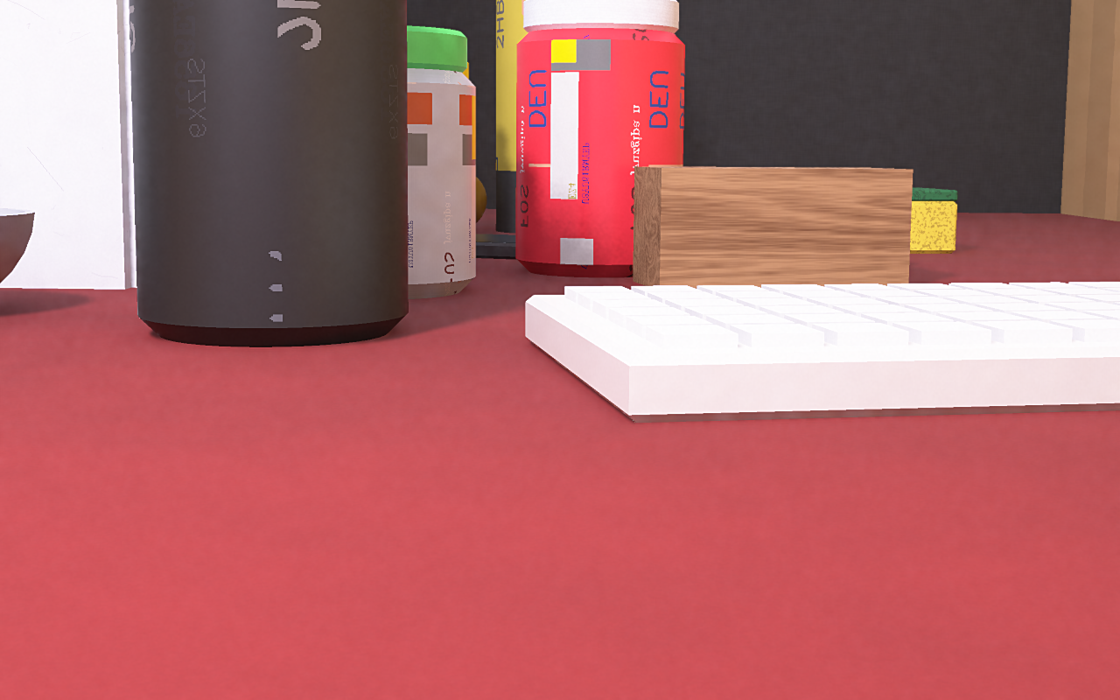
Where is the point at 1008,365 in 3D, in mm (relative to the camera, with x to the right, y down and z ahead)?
(95, 3, 323)

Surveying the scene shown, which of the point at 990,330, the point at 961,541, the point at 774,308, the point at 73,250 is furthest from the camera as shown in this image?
the point at 73,250

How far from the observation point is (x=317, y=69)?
16.23 inches

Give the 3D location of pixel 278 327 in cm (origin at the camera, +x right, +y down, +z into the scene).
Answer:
(-7.7, -0.6, 41.7)

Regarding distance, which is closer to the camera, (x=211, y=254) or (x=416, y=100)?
(x=211, y=254)

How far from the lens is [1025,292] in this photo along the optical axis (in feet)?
1.38

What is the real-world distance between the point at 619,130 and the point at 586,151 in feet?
0.05

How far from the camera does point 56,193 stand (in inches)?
23.04

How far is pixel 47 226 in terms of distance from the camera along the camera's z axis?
1.926 feet

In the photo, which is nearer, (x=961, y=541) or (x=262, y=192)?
(x=961, y=541)

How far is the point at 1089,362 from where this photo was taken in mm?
327

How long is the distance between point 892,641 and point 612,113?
0.49m

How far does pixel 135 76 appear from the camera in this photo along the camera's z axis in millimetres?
428

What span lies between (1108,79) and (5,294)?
3.184 feet

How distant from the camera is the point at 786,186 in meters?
0.60

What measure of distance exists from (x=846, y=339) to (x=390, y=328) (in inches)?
6.54

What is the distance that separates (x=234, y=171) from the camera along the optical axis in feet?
1.35
